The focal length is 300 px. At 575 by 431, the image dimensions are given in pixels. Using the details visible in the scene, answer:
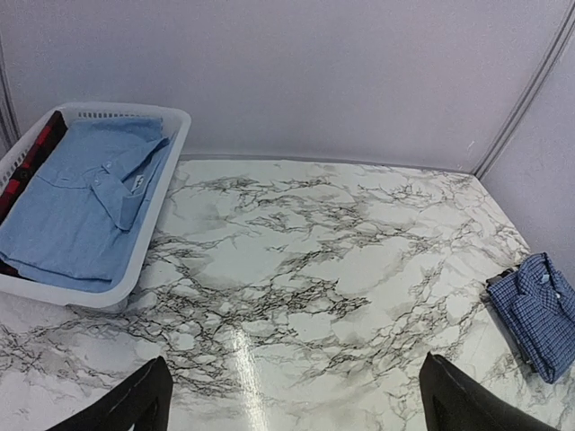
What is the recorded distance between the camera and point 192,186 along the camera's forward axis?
487 mm

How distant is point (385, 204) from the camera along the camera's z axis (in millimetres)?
581

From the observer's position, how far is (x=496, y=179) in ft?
2.57

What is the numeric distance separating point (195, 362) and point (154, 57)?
0.44 meters

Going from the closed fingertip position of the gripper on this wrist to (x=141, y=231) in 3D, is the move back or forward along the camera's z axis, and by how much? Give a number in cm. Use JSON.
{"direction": "forward", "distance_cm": 18.7}

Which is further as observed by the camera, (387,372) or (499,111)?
(499,111)

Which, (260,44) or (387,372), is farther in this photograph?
(260,44)

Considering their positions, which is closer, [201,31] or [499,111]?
[201,31]

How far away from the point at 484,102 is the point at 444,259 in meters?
0.45

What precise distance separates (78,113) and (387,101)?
592mm

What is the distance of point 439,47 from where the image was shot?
495 millimetres

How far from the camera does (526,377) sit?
1.201ft

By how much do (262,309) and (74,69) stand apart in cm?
47.8

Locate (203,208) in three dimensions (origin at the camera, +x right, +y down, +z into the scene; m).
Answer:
(-0.140, -0.020, 0.461)

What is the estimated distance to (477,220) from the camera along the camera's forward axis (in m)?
0.64

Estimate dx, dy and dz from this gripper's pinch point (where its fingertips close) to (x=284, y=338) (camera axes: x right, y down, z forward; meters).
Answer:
(-0.012, 0.089, 0.257)

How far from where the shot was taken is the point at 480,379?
35.5cm

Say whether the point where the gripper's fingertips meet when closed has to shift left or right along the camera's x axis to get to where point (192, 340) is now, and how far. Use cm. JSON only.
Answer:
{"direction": "left", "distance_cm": 11.7}

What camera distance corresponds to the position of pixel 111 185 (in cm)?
37.0

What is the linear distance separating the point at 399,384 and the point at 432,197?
451mm

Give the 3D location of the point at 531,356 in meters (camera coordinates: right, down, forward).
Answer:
(0.389, 0.221, 0.355)

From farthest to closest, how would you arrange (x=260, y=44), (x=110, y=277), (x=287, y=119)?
1. (x=287, y=119)
2. (x=260, y=44)
3. (x=110, y=277)

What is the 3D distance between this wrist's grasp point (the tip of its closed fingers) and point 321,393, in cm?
26.3

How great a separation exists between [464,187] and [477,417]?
2.642ft

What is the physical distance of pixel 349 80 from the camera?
0.52 metres

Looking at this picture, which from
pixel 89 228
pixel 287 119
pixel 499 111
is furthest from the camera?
pixel 499 111

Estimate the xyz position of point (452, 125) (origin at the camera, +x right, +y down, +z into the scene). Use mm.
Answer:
(402, -243, 669)
